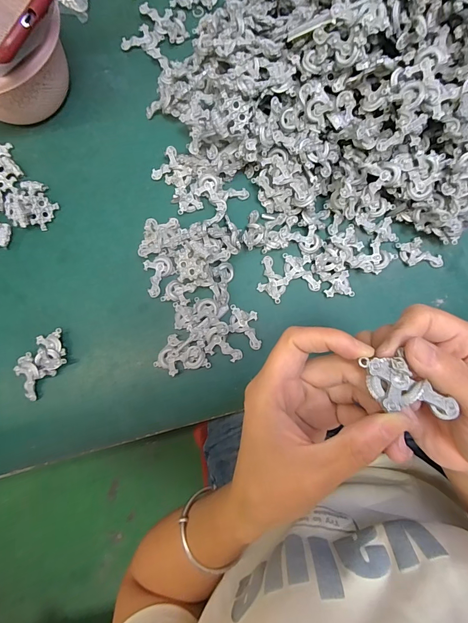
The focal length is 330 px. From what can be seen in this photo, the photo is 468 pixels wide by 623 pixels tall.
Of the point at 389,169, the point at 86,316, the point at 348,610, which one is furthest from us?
the point at 86,316

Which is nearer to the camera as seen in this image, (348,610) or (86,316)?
(348,610)

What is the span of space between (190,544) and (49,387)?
0.211 metres

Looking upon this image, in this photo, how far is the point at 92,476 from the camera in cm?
101.2

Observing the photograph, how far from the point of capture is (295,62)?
0.318 m

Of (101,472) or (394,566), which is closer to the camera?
(394,566)

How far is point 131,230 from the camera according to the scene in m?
0.370

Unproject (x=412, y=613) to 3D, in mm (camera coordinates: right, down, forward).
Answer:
(105, 177, 205)

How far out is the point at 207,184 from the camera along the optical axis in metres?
0.362

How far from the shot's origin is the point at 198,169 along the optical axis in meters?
0.367

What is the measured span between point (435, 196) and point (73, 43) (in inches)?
18.17

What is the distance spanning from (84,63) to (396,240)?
429 millimetres

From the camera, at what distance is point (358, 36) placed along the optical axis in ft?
0.926

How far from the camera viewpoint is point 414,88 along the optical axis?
28.9 centimetres

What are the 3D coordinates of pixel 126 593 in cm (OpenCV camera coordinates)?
(-9.6, 25.1, 30.3)

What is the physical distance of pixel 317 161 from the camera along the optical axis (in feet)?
1.098

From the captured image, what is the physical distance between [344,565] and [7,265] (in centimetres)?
42.0

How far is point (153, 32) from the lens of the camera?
0.396 metres

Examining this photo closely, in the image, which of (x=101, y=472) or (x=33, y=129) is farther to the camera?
(x=101, y=472)

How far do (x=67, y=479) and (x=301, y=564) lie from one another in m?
0.979

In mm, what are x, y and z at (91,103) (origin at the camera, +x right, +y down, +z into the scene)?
(-174, -254, 394)

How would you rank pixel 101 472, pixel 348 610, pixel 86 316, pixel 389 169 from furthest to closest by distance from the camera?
pixel 101 472, pixel 86 316, pixel 389 169, pixel 348 610

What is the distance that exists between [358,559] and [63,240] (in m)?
0.397
